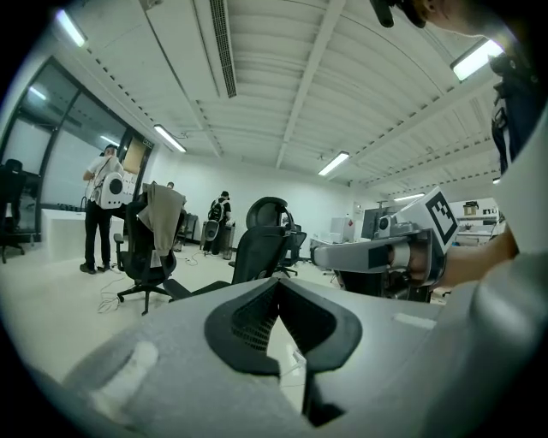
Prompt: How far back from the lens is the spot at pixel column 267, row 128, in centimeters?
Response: 230.1 cm.

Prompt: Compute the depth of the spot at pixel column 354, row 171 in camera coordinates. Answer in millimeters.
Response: 3327 mm.

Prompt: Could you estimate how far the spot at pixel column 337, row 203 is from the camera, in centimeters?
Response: 390.1 cm.

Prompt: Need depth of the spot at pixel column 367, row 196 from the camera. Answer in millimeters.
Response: 4068 mm.

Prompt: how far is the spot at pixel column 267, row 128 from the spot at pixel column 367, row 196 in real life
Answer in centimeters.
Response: 406.0 cm.

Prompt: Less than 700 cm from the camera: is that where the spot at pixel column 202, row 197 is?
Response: Yes.

